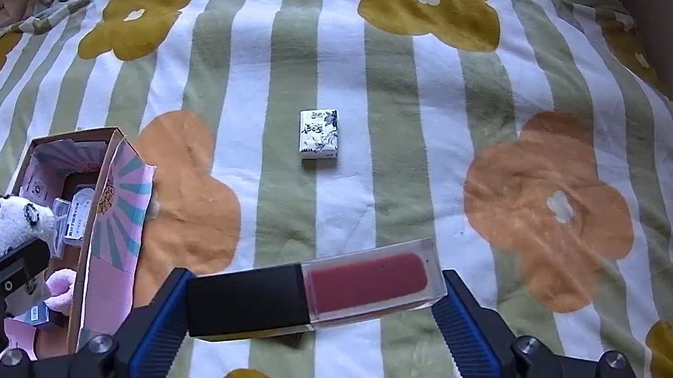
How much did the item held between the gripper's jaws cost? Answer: The photo doesn't show what it cost, so I can't tell.
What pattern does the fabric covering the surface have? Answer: It has green and white stripes with large orange and mustard-yellow flowers.
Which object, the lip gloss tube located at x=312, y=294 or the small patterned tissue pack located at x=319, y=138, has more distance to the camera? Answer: the small patterned tissue pack
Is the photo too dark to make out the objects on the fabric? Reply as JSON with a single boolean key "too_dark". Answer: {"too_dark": false}
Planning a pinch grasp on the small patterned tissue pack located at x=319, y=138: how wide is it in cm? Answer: approx. 4.8cm
